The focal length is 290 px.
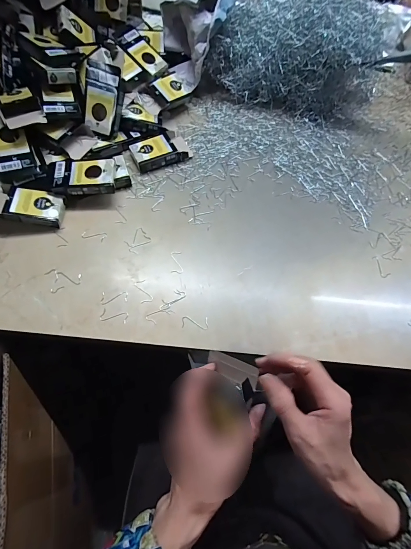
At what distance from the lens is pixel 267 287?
410 millimetres

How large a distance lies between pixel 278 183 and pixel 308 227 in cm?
9.6

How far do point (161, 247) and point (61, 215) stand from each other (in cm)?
15.6

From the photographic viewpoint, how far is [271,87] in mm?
558

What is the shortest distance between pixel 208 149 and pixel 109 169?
0.604ft

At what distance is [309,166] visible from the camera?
0.519 metres

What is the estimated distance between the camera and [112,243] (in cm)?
43.2

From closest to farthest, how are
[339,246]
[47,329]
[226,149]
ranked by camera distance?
[47,329] < [339,246] < [226,149]

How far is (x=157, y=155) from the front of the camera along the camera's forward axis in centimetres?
48.4

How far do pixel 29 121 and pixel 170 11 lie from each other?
34.8 cm

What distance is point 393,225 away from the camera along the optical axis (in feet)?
1.532

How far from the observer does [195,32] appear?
50.4cm

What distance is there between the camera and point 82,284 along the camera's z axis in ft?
1.314

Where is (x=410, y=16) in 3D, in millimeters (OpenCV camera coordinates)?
(462, -578, 655)

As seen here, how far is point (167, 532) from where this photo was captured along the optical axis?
266 millimetres

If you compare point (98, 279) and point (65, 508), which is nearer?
point (98, 279)

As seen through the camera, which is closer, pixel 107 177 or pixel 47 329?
pixel 47 329

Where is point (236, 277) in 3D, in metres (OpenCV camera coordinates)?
(0.043, 0.004, 0.412)

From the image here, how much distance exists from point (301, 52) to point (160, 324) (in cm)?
51.5

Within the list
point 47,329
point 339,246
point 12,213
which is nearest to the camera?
point 47,329

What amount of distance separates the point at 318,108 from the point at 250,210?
0.276 meters

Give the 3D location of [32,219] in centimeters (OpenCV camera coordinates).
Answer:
(-24.7, -7.9, 41.5)

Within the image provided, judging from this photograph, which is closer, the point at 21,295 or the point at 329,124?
the point at 21,295
